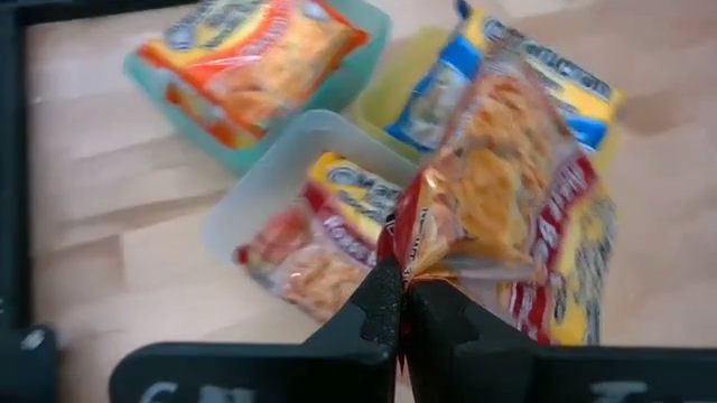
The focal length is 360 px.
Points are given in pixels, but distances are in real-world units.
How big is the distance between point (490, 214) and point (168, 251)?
0.850 ft

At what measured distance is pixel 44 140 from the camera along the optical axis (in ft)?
0.988

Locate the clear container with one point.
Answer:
[257,169]

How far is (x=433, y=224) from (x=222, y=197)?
248 millimetres

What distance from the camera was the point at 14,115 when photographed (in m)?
0.289

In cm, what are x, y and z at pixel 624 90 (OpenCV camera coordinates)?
(29.8, -13.1, 40.7)

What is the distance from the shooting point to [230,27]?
268mm

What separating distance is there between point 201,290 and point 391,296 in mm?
235

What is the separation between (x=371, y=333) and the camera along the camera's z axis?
0.061 meters

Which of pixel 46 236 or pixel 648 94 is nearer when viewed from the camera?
pixel 46 236

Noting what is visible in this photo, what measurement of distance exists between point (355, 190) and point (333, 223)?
0.094 feet

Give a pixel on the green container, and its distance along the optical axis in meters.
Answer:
[372, 47], 0.312 meters

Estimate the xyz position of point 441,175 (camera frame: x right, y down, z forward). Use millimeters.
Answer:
(22, -8, 98)

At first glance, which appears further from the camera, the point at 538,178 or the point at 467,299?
the point at 538,178

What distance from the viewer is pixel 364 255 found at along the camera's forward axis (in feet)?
0.733

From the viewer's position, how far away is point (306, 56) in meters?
0.279

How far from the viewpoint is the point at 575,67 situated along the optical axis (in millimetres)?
250

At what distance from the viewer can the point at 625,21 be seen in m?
0.454

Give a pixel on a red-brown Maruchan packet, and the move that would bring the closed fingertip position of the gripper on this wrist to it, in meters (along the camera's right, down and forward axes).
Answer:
[505,178], offset (0.031, -0.027, -0.006)
